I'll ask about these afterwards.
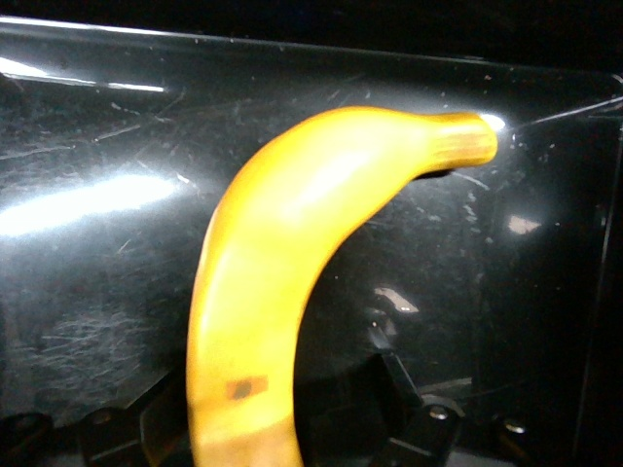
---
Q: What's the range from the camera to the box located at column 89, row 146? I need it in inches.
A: 5.3
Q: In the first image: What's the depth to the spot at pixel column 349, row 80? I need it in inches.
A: 5.4
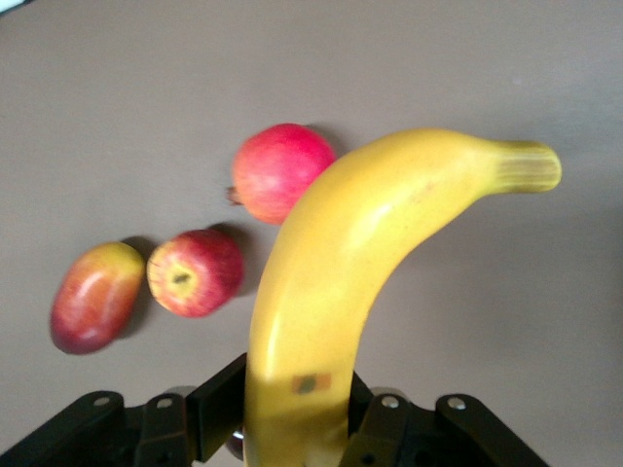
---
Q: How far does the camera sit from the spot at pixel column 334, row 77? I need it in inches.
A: 11.8
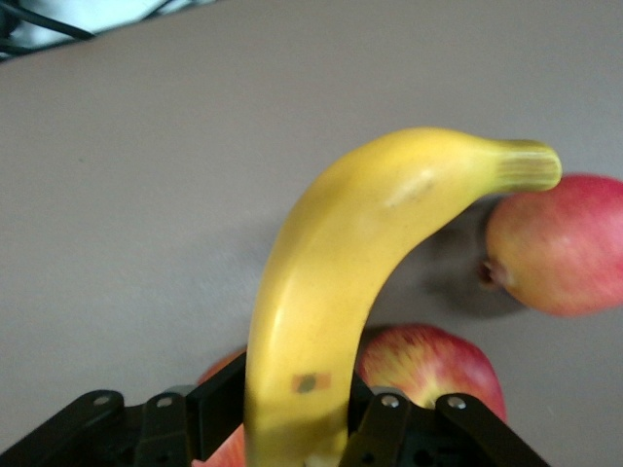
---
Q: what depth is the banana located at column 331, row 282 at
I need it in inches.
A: 4.1
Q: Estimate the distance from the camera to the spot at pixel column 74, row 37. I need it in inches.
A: 10.2
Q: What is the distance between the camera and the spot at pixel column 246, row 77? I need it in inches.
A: 10.0
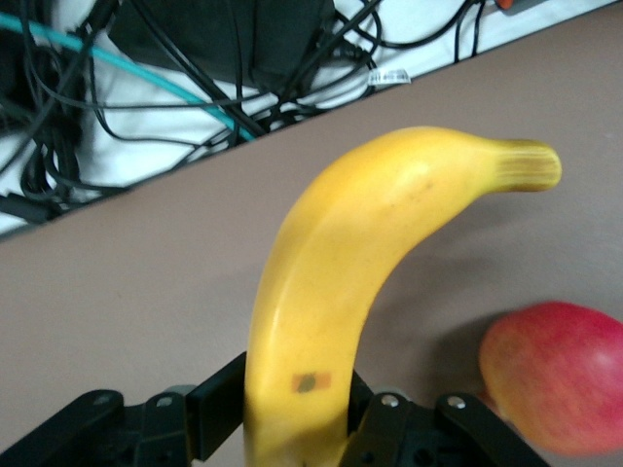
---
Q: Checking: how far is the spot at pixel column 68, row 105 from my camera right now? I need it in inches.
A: 12.9
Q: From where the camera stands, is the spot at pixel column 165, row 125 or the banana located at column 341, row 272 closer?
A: banana located at column 341, row 272
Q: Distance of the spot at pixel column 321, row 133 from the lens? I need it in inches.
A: 11.4
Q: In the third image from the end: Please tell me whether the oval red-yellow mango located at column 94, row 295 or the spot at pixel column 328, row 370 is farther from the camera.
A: oval red-yellow mango located at column 94, row 295
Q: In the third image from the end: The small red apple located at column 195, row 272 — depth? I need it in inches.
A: 11.1
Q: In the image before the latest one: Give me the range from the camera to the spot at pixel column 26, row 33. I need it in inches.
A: 10.3
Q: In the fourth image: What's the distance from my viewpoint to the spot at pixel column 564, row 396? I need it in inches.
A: 6.6
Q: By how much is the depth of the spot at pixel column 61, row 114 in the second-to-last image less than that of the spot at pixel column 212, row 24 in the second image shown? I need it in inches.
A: 2.1
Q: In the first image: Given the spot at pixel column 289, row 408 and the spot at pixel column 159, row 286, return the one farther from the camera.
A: spot at pixel column 159, row 286
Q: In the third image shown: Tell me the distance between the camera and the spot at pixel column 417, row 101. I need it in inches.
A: 9.7
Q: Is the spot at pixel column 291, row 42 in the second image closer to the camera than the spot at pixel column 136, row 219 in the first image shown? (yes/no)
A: No
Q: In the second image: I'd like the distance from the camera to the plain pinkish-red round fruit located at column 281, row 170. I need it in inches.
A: 9.8
